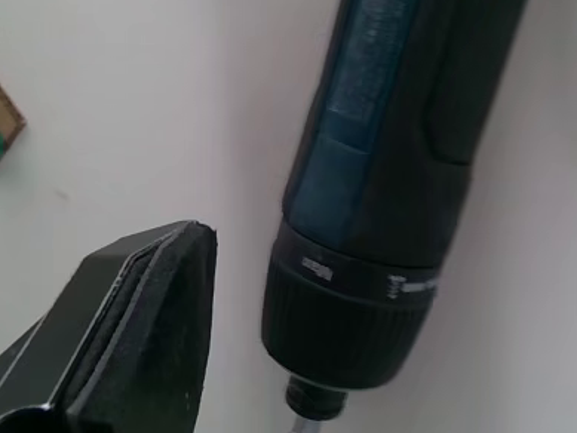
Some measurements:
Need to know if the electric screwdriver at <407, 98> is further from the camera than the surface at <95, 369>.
yes
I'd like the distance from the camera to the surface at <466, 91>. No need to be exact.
The depth is 12 centimeters.
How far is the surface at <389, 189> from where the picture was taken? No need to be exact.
Around 12 centimeters.
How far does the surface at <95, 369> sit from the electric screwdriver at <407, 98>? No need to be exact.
About 8 centimeters.
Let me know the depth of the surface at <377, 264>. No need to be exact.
About 13 centimeters from the camera.
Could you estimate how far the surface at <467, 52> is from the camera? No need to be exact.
That's 11 centimeters.
